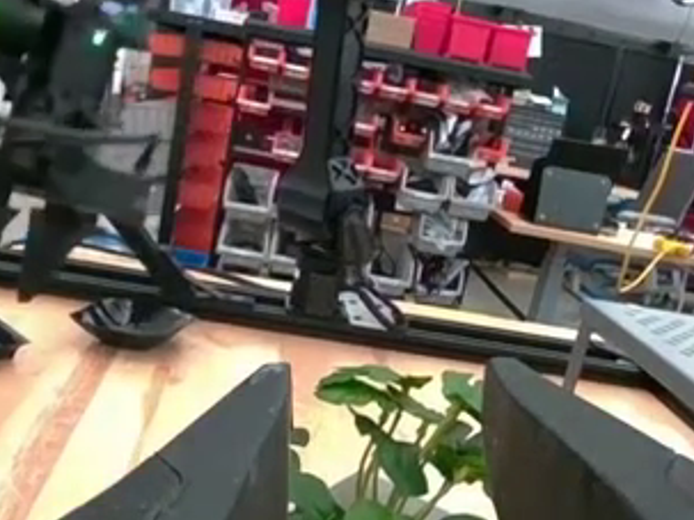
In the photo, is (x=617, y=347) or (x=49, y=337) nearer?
(x=617, y=347)

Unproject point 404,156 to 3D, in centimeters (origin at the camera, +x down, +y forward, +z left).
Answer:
(-30.6, 222.9, -16.6)

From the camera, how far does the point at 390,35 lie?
2.195m

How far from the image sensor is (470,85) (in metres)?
2.237

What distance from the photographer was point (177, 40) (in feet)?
8.411

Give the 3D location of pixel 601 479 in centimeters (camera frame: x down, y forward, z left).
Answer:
(2.1, 7.1, -2.4)

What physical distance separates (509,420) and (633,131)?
4592 mm

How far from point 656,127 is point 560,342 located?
12.427 feet

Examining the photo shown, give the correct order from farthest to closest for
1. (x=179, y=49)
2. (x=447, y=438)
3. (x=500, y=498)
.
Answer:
1. (x=179, y=49)
2. (x=447, y=438)
3. (x=500, y=498)

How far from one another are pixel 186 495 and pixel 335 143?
66.4cm

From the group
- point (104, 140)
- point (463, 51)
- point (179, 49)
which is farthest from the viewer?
point (179, 49)

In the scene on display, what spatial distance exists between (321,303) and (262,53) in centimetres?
174.2

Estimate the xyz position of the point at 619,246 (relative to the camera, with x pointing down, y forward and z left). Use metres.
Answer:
(-0.040, 2.194, -0.783)

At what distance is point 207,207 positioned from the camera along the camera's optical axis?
2.543 metres

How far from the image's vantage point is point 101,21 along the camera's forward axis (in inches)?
19.14

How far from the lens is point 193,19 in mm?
2496

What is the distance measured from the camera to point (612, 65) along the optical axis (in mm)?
4392

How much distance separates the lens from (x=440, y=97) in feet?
7.268

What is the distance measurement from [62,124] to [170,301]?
0.954 feet

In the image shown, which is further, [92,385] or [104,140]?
[92,385]

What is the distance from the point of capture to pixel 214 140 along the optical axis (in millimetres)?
2497

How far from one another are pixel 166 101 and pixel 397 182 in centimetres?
92.1
